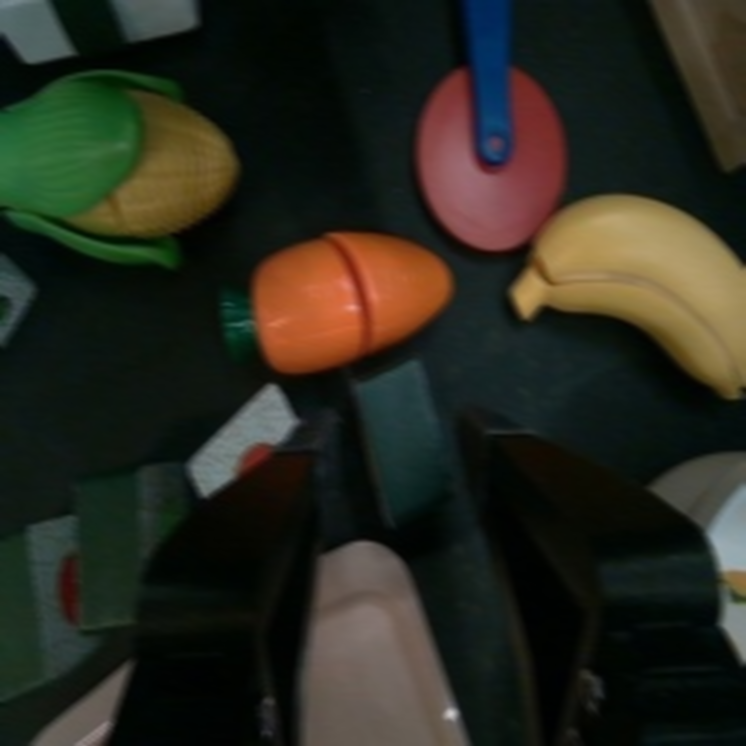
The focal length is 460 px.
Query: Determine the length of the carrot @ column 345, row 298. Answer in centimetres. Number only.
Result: 6.8
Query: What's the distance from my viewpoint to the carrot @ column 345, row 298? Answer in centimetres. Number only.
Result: 15.3
